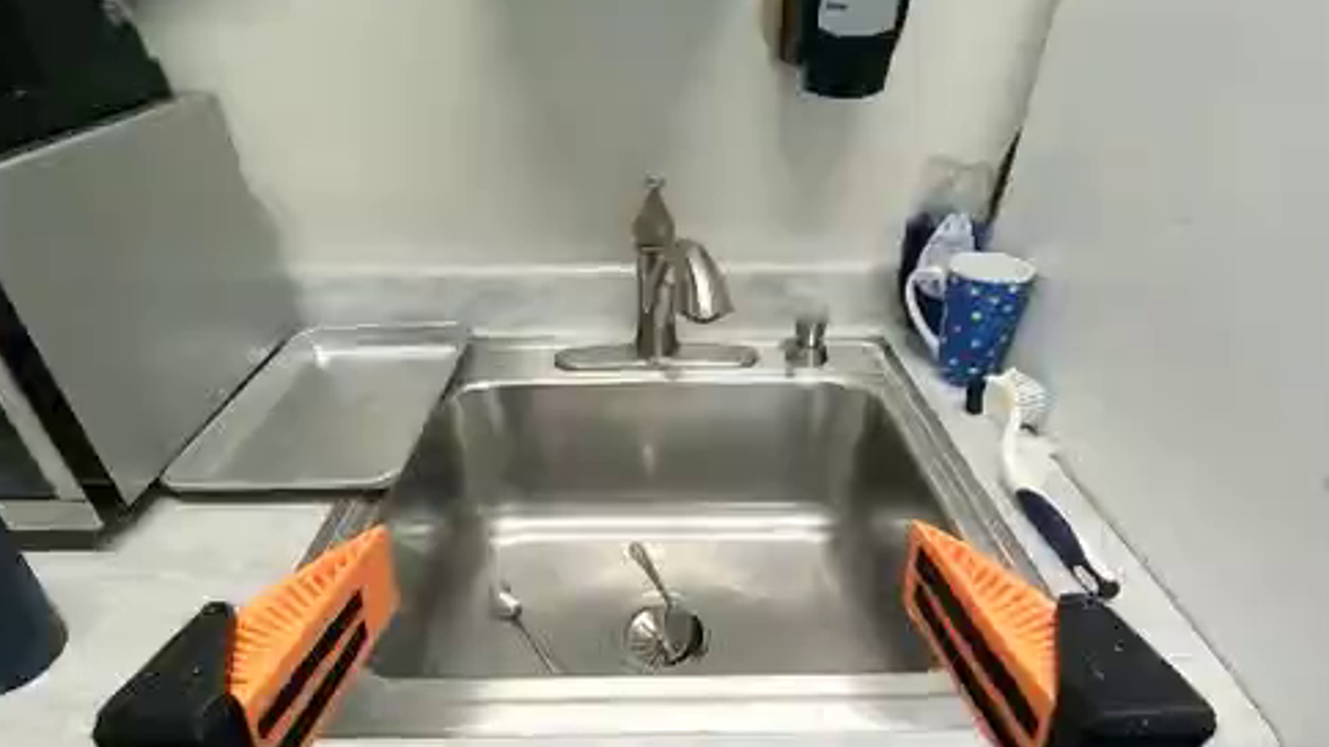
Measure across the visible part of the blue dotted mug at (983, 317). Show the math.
Actual size ≈ 12.3 cm
Opposite edges: (954, 256), (1004, 360)
Size in pixels = sqrt((1004 - 954)^2 + (360 - 256)^2) = 115 px
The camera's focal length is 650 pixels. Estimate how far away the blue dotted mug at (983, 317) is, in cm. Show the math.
Depth = focal length * actual size / size in pixels = 650 * 12.3 / 115 = 69.5 cm
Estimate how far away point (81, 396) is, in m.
0.49
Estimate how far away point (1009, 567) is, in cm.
51.7
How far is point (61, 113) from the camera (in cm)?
49.8
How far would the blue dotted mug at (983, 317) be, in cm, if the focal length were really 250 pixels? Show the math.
Depth = focal length * actual size / size in pixels = 250 * 12.3 / 115 = 26.7 cm
